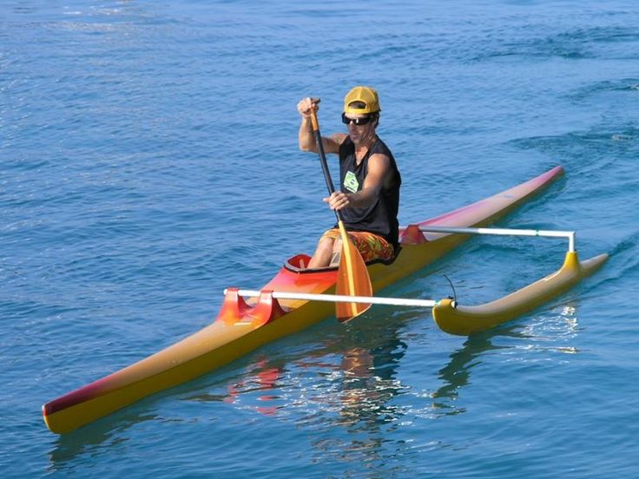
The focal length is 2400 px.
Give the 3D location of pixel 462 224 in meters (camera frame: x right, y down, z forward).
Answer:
(1.30, -0.14, 21.86)

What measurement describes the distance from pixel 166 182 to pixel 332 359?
35.1 feet

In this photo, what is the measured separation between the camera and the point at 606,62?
36719 mm

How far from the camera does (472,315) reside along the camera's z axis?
1727 centimetres

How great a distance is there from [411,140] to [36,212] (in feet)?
20.6

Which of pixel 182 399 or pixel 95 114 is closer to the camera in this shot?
pixel 182 399

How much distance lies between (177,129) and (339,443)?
59.4 ft

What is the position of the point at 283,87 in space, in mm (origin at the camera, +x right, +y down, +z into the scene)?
(-546, -2310, 36344)

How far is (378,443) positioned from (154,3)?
37.3m

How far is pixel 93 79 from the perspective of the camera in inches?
1484

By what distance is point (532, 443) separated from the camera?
14.4 m

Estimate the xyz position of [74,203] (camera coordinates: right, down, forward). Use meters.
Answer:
(-2.69, -0.40, 26.30)

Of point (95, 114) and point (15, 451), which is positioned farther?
point (95, 114)

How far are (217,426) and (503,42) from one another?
25634mm

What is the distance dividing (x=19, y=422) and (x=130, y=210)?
10219 millimetres

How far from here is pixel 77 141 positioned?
1227 inches

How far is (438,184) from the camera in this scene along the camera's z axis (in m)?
26.7

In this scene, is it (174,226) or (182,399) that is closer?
(182,399)

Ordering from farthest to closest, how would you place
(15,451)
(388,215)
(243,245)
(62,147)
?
(62,147) → (243,245) → (388,215) → (15,451)

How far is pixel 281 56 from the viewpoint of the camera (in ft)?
133

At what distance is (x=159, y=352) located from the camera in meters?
16.1

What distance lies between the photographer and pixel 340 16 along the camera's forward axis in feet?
155

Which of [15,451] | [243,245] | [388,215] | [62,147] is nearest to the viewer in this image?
[15,451]
